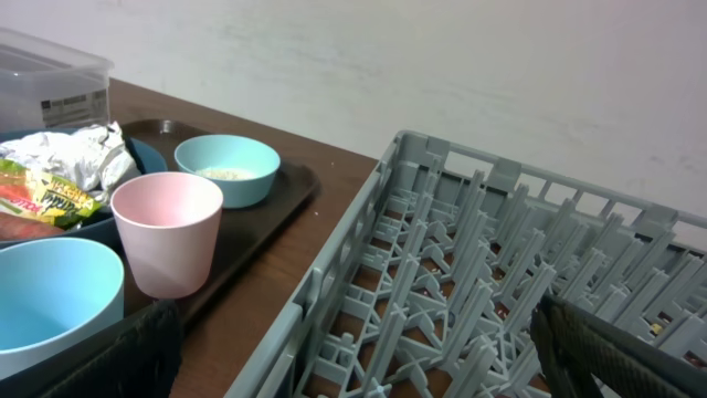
From the camera's viewpoint, the closer of point (172,20) and point (202,233) is point (202,233).
The distance between the lens and point (479,110) is 55.2 centimetres.
Looking through the camera, point (146,252) is about 25.1 centimetres away.
